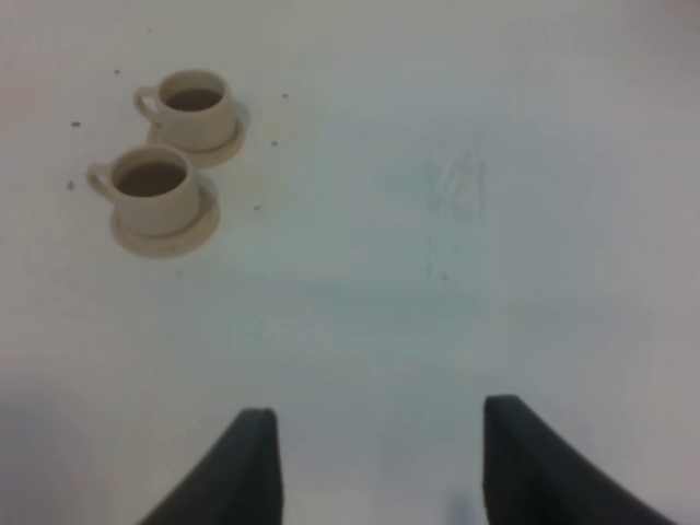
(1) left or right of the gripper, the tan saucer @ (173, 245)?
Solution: left
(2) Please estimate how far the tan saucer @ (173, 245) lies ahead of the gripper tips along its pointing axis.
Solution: 13.3 inches
